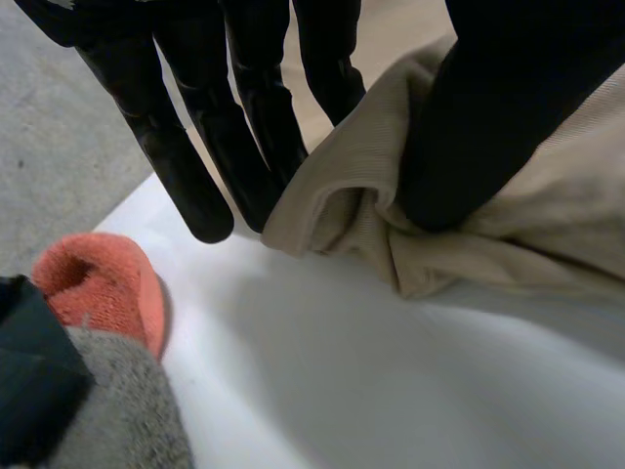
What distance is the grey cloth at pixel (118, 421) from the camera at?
Approx. 13.0 centimeters
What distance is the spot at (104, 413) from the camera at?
Approx. 13.4 centimeters
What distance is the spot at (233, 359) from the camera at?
Approx. 14.7 centimeters
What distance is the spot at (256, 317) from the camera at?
Approx. 15.7 centimeters
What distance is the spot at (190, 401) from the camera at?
Approx. 14.3 centimeters
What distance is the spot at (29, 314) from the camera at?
Approx. 17.5 centimeters
